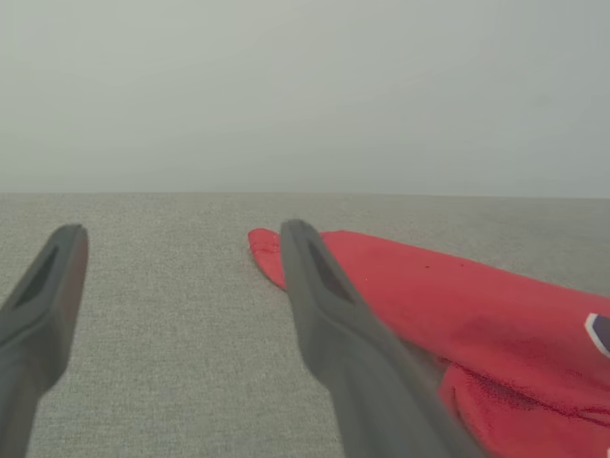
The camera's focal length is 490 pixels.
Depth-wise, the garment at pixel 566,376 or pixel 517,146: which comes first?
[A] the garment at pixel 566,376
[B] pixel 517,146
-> A
